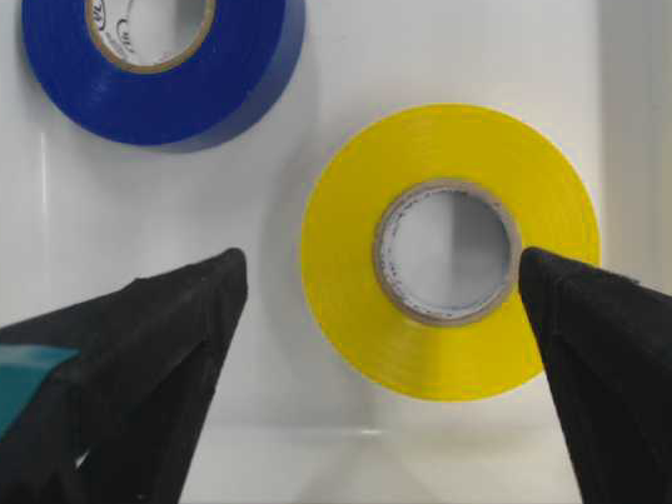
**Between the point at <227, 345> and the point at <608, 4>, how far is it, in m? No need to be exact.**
approximately 0.13 meters

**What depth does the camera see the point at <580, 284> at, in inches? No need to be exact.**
approximately 5 inches

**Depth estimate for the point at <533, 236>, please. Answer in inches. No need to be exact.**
approximately 8 inches

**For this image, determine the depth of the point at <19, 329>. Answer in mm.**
approximately 114 millimeters

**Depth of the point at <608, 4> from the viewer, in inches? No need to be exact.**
approximately 8 inches

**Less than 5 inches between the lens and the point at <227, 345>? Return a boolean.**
false

